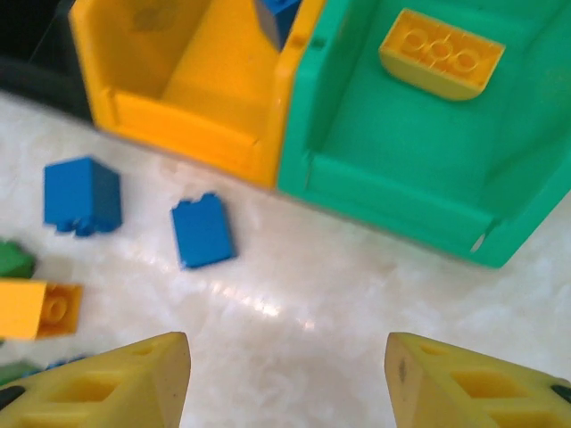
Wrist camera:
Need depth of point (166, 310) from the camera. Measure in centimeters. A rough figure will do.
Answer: 22cm
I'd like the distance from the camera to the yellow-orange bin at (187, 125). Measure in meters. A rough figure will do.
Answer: 0.19m
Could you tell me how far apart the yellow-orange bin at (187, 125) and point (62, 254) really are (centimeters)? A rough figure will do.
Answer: 13cm
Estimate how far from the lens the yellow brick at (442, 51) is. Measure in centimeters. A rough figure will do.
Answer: 21cm
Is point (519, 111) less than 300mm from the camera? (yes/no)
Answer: yes
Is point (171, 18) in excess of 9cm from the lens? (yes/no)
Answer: yes
